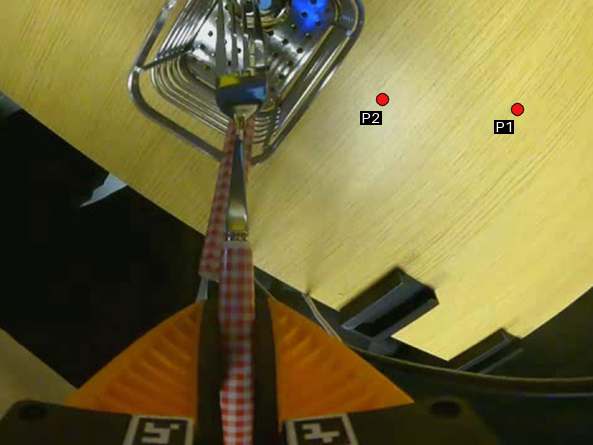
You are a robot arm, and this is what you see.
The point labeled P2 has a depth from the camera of 9.9 in.
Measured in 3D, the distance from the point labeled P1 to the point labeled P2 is 4.0 in.
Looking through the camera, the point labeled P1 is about 10.0 in away.
